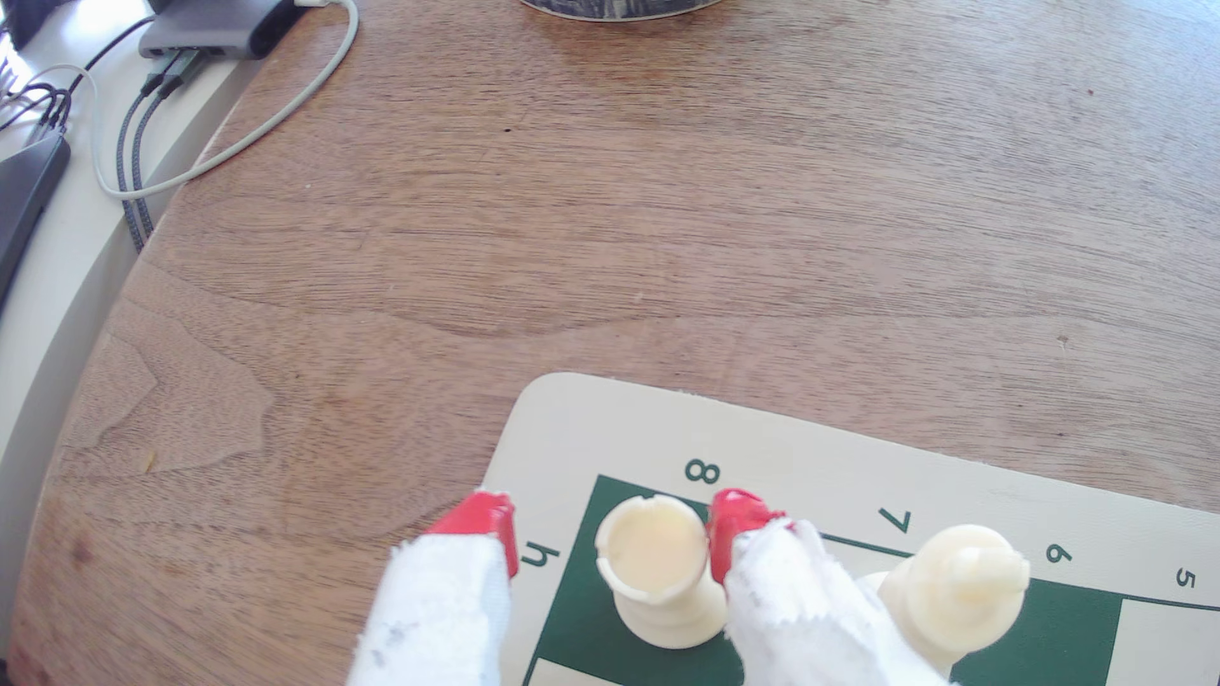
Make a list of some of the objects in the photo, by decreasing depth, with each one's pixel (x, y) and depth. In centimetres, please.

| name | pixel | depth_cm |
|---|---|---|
| green white chessboard | [1124, 591] | 12.4 |
| white chess rook | [652, 558] | 11.3 |

